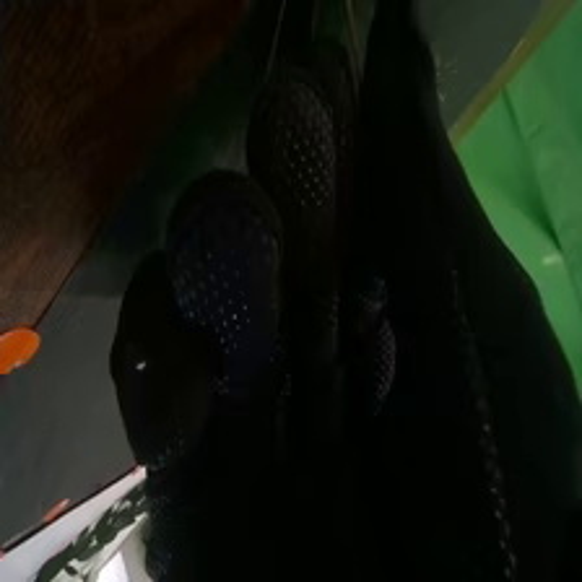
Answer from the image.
How far back from the lens is point [546, 107]? ~102 cm
what is distance of point [84, 513] to the camera ~22 cm
How much distance separates the camera from point [565, 209]? ~103 cm
Does point [513, 203] fall at a range of less than 200 cm from the camera? Write 1 for yes and 0 for no. 1
